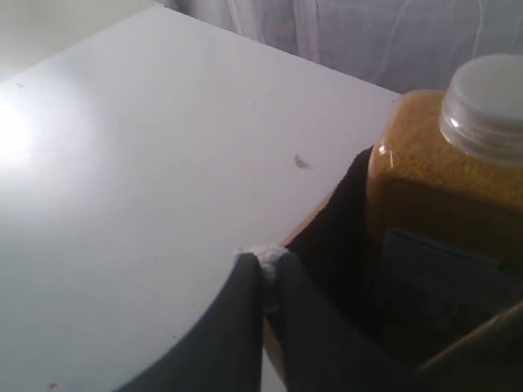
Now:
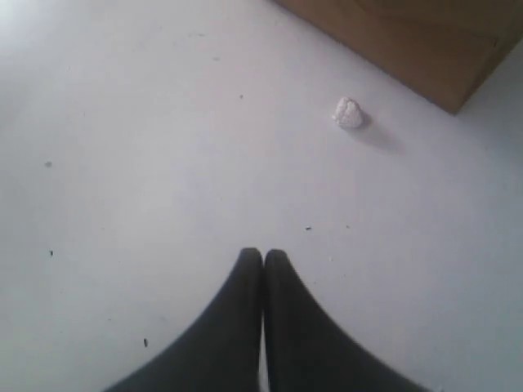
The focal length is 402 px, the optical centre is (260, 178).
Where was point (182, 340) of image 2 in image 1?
on the gripper
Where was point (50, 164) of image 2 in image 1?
out of view
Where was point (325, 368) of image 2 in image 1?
on the gripper
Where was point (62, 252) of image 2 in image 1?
out of view
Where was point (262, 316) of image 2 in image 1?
on the gripper
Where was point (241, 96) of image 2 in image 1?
out of view
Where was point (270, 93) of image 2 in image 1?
out of view
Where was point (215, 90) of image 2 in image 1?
out of view
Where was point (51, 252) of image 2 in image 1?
out of view
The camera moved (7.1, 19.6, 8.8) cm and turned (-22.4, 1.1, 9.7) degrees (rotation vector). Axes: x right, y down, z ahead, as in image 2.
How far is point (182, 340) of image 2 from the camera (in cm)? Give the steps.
Same point in image 1: it moves with the camera, so can't triangulate
Depth by eye ≈ 7.3 cm
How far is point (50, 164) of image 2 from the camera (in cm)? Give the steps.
Same point in image 1: out of view, so can't triangulate
Depth by eye ≈ 29.2 cm
